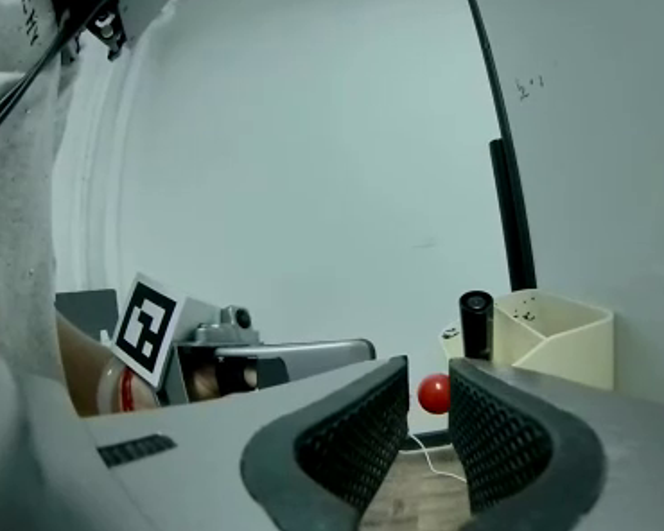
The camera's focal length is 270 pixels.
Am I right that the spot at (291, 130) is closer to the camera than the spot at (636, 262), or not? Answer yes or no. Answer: No.
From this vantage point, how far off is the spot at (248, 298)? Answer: ~5.2 feet.
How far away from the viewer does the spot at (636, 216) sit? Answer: ~0.3 feet.
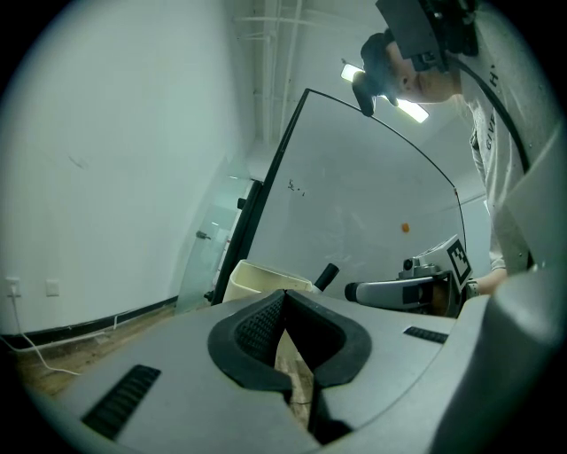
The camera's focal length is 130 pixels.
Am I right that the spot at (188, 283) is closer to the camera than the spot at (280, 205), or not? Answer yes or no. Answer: No.
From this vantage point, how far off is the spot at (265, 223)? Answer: ~0.9 feet.
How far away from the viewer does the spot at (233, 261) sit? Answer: ~0.8 feet.
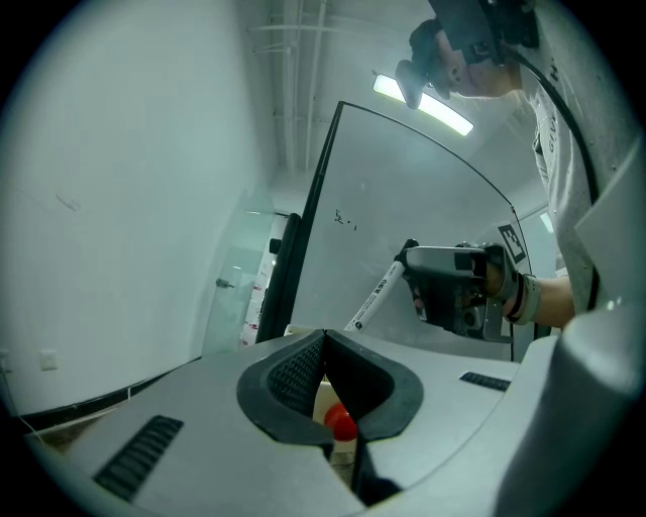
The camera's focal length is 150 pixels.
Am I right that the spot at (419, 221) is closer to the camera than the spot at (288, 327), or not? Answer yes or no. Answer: No.
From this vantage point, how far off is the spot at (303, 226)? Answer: ~0.8 feet.
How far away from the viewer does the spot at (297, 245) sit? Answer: ~0.8 feet.
